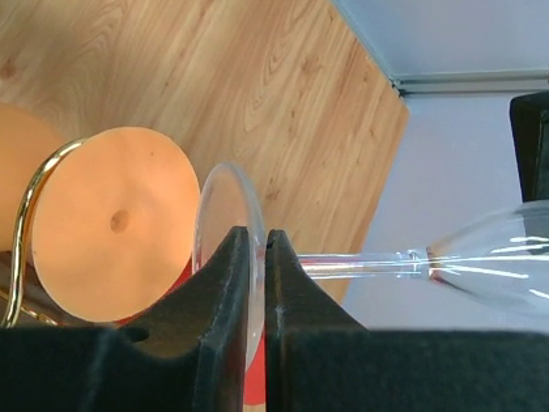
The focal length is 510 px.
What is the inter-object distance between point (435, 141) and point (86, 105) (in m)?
0.593

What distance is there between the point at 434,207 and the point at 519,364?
812mm

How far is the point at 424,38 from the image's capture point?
0.798 metres

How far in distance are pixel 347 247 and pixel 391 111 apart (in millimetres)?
248

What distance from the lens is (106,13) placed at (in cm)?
47.3

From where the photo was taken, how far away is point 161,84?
20.79 inches

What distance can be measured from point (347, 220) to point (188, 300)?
72.5 centimetres

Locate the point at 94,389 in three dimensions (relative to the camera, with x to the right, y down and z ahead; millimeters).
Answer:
(-12, 12, 33)

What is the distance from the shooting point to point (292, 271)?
108 millimetres

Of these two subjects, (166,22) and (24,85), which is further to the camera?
(166,22)

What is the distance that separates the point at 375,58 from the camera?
892mm

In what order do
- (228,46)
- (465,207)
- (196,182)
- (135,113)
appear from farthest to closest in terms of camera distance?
(465,207)
(228,46)
(135,113)
(196,182)

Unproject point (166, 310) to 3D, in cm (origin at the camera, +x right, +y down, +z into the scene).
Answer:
(-1.8, 1.8, 8.8)

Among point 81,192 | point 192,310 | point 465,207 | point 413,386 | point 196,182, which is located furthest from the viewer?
point 465,207

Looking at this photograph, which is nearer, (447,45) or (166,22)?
(166,22)

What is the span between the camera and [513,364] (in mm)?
33

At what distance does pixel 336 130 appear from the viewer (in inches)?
29.83

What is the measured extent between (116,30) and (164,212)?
0.337 meters

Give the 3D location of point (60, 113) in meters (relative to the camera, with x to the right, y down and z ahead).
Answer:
(-0.193, -0.084, 0.456)

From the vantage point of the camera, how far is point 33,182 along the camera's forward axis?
17.3 centimetres

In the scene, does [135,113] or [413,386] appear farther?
[135,113]

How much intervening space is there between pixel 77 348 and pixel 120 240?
17.2 centimetres

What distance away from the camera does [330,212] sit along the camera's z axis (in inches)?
30.38
